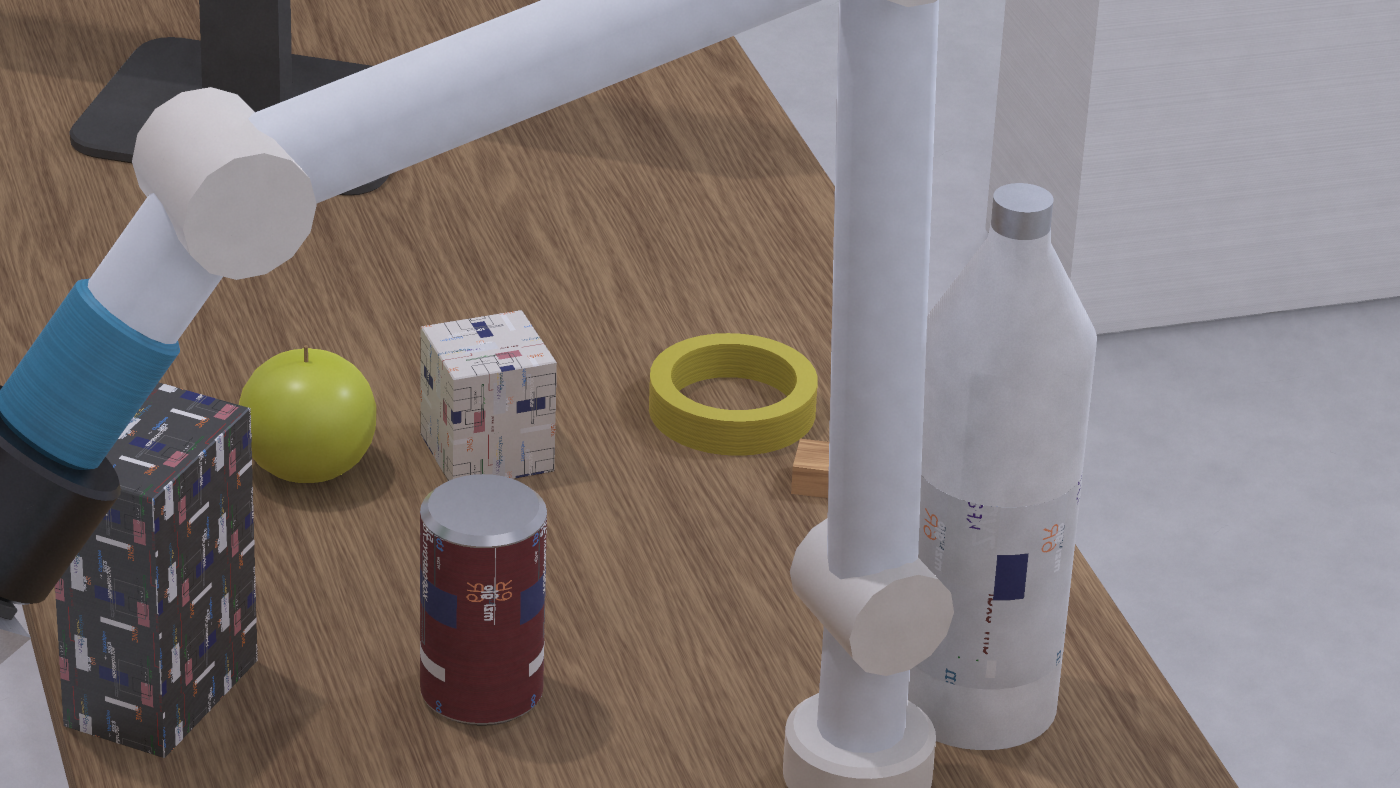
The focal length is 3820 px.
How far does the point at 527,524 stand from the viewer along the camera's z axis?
197.7cm

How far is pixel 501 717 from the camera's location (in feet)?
6.645

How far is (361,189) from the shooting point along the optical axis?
251.4 centimetres

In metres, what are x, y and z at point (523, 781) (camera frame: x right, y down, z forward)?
(-0.092, 0.202, 1.991)

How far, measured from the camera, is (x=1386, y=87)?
384.4cm

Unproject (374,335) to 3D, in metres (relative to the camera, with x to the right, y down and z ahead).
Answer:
(-0.202, -0.036, 2.366)

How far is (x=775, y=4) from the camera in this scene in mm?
1701

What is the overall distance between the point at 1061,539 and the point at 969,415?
97 mm

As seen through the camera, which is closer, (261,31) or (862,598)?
(862,598)

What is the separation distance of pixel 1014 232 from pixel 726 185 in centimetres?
66.8

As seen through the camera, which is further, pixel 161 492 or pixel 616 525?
pixel 616 525

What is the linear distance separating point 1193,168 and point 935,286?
313mm

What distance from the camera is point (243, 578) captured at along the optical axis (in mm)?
2029

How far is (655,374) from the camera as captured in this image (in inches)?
90.32

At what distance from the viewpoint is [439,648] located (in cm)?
200.9

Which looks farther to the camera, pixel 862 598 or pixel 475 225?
pixel 475 225

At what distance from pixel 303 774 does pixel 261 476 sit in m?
0.285
